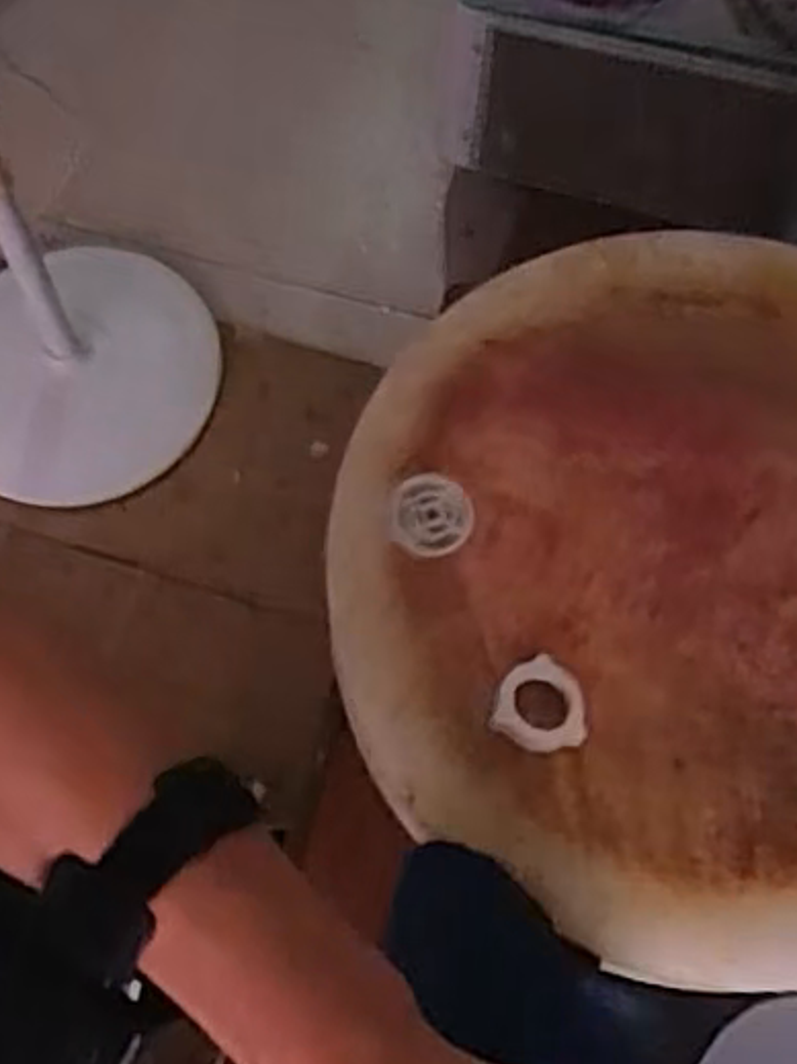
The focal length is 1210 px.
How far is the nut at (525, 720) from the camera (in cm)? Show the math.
Opposite edges: (541, 654), (540, 755)
Physical size ≈ 5.3 cm
Size in the image = √((541 − 540)² + (755 − 654)²) = 101 px
Distance from the camera = focal length × physical size / size in the image = 1210 × 5.3 / 101 = 63.5 cm
